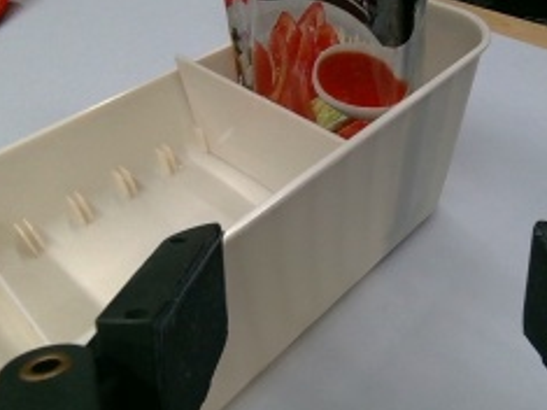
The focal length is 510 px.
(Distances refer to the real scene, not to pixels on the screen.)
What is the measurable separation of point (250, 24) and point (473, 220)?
0.143 meters

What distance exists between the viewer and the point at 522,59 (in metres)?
0.344

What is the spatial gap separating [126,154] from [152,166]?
0.016 m

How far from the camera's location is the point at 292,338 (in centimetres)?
19.4

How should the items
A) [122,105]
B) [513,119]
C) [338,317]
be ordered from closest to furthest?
[338,317]
[122,105]
[513,119]

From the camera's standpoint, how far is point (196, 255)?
86 millimetres

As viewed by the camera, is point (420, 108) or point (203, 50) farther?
point (203, 50)

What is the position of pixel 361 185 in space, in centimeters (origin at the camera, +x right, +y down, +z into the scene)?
(2.9, -0.6, 16.4)

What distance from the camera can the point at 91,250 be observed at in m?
0.250

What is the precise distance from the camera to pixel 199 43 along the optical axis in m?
0.398

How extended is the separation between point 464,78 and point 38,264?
0.203 meters

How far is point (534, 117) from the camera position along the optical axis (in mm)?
296

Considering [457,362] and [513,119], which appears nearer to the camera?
[457,362]

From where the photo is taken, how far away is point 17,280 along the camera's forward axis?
0.787 feet

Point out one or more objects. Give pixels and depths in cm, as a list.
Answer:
- upright pouch (329, 22): 18.9 cm
- cream tray (329, 222): 16.2 cm

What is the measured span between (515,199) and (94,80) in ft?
0.947

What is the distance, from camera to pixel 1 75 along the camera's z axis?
0.386 meters

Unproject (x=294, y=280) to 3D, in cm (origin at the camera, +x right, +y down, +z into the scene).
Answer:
(0.7, 2.5, 16.6)
